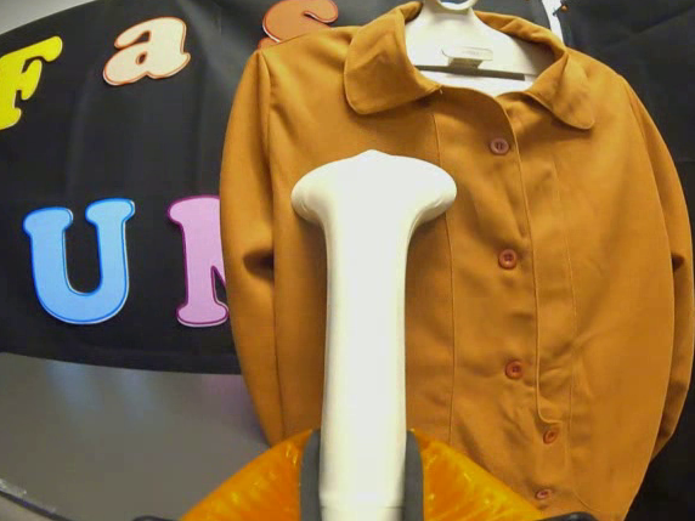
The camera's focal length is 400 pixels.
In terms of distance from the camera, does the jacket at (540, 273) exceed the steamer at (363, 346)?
Yep.

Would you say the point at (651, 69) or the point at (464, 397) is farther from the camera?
The point at (651, 69).

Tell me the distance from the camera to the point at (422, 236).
Roughly 0.297 m.

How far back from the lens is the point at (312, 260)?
Roughly 0.295 m.

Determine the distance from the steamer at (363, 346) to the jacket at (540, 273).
Roughly 0.218 m.

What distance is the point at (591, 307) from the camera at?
Roughly 0.293 m.

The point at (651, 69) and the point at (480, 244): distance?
Roughly 0.857 m.

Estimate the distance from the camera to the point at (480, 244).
Roughly 0.295 m.

